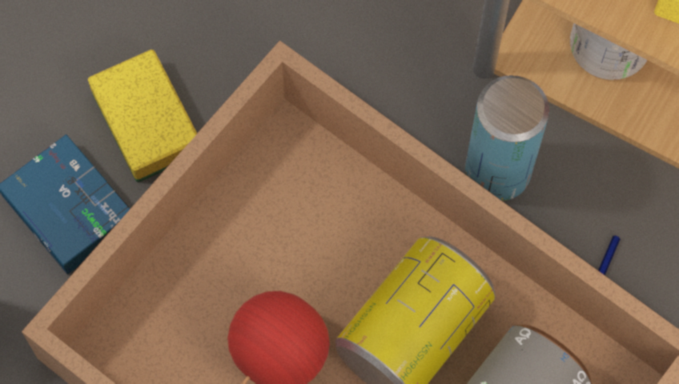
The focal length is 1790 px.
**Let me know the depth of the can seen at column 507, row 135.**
1.30 meters

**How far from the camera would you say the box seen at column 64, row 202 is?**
1.40 meters

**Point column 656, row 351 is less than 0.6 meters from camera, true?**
no

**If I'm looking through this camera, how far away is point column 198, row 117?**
1.45 meters

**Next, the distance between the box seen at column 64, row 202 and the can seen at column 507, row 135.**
0.35 meters

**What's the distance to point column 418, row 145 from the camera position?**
1.36 meters

